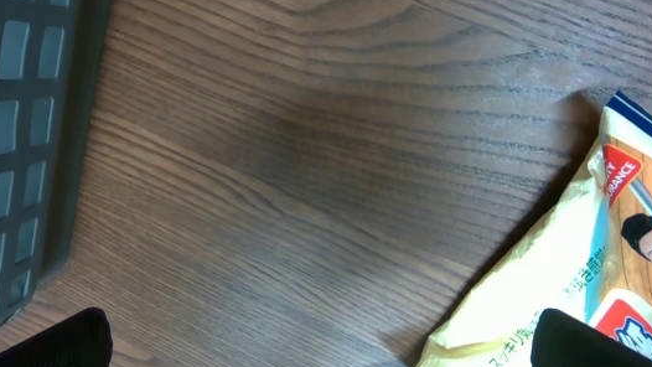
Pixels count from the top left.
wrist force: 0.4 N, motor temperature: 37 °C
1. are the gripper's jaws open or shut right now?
open
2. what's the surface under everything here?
a brown wood-grain surface
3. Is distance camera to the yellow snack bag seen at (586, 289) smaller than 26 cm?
Yep.
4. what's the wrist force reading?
the wrist force is reading 0.4 N.
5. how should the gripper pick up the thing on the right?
gently, without squeezing too hard
